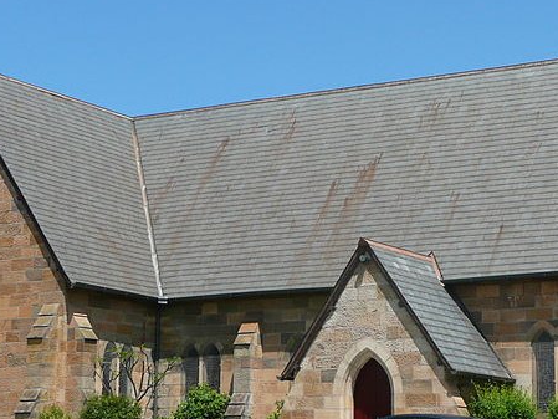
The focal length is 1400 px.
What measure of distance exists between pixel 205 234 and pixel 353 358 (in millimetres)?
9405

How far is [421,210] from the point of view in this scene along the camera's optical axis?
3768 cm

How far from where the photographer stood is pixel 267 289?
123ft

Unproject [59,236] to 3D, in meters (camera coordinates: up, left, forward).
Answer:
(-0.72, 5.78, 36.97)

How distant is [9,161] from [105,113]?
7.96m

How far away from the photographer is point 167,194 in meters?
42.9

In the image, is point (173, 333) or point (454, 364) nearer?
point (454, 364)

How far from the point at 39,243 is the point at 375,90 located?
11.9 m

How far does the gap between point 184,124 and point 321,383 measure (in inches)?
595

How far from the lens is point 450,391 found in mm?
31415

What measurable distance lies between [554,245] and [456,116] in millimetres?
6815

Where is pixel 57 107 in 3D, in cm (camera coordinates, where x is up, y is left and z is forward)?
(310, 673, 4278)

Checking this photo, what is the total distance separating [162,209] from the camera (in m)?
42.3

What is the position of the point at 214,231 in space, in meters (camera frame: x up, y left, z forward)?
(-0.65, 1.86, 40.47)

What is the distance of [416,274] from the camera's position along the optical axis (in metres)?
34.0

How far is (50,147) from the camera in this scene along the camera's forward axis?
40.3m

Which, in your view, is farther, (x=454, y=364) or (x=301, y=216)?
(x=301, y=216)

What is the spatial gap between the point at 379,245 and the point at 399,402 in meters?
3.88

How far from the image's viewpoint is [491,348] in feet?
114

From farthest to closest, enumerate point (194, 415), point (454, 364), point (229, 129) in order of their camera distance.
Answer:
point (229, 129) > point (194, 415) > point (454, 364)

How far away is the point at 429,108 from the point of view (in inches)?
1613

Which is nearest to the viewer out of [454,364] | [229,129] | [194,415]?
[454,364]

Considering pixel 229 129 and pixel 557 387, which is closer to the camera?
pixel 557 387
